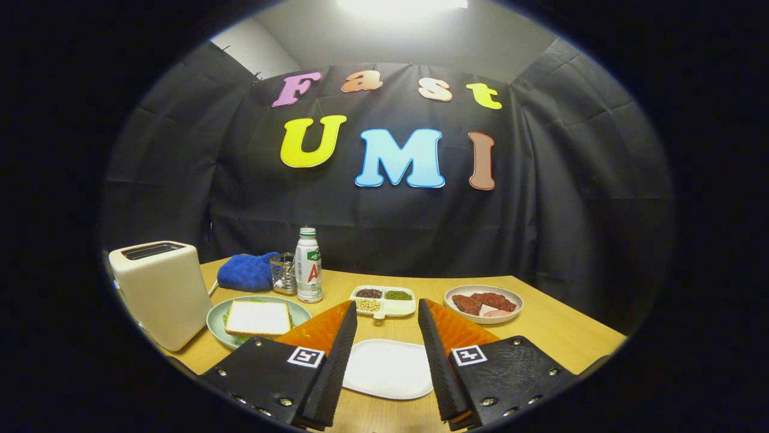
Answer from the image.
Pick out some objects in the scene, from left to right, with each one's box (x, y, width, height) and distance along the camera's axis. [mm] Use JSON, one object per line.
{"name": "blue cloth", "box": [217, 252, 62, 40], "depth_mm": 406}
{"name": "yellow letter U", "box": [281, 115, 66, 53], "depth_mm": 802}
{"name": "white bottle", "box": [294, 227, 29, 76], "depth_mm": 420}
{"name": "white divided tray", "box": [349, 285, 67, 35], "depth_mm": 416}
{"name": "blue letter M", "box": [355, 129, 90, 59], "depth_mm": 784}
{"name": "red meat", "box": [452, 295, 30, 21], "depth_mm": 406}
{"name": "red meat", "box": [471, 293, 46, 19], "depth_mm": 422}

